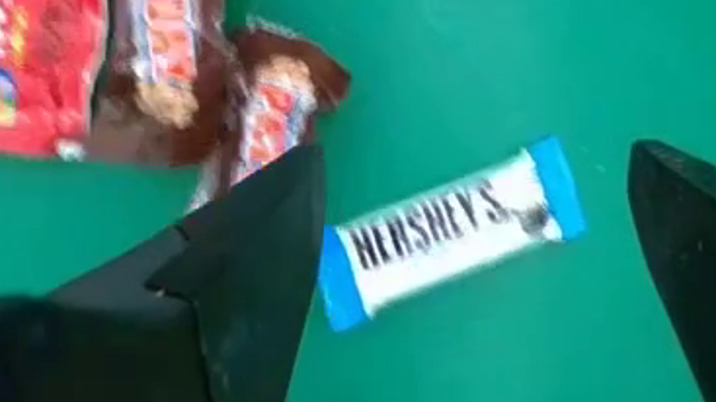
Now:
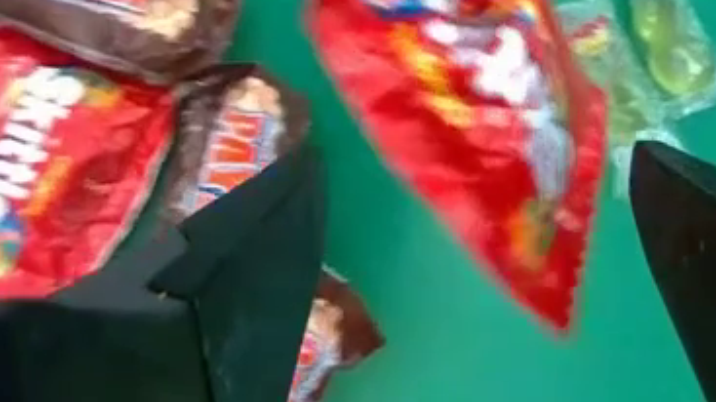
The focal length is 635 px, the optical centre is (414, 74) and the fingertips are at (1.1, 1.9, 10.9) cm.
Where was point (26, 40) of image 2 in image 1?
out of view
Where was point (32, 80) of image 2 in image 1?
out of view
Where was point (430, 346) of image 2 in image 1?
[399, 77]
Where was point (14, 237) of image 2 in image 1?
[8, 86]
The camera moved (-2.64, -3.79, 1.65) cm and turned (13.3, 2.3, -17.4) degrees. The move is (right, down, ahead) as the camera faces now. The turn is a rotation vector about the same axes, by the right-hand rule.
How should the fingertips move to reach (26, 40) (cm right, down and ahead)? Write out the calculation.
Same point in image 1: out of view, so can't triangulate
Estimated depth ≈ 19.6 cm
Right of the camera = (x - centre x) × depth / focal length = (26 - 414) × 19.6 / 635 = -12.0 cm
Down from the camera = (y - centre y) × depth / focal length = (40 - 74) × 19.6 / 635 = -1.0 cm
From the fingertips = (right, down, depth) - fingertips = (-12.0, -1.0, 19.6) - (1.1, 1.9, 10.9) = (-13.1, -2.9, 8.7) cm
Is that point where the fingertips would close? no
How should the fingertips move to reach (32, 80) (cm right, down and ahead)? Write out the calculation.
Same point in image 1: out of view, so can't triangulate
Estimated depth ≈ 19.2 cm
Right of the camera ≈ -11.7 cm
Down from the camera ≈ 0.2 cm
From the fingertips = (right, down, depth) - fingertips = (-11.7, 0.2, 19.2) - (1.1, 1.9, 10.9) = (-12.8, -1.7, 8.3) cm
Is that point where the fingertips would close? no
